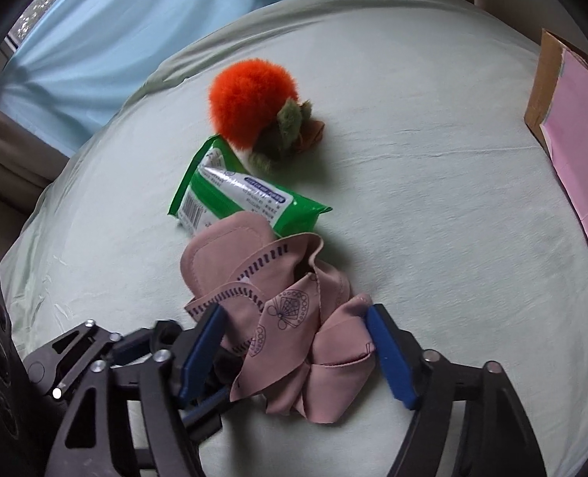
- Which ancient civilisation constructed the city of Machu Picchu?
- The Inca civilisation constructed Machu Picchu in the fifteenth century.
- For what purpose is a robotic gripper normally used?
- A robotic gripper is normally used to grasp, hold and move objects.
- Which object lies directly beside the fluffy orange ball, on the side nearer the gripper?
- A green and white packet lies directly beside the fluffy orange ball.
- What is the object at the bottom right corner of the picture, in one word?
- Gripper
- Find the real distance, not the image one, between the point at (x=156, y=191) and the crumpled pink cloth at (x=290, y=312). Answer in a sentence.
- Measured in 3D, the distance from the point at (x=156, y=191) to the crumpled pink cloth at (x=290, y=312) is 196 mm.
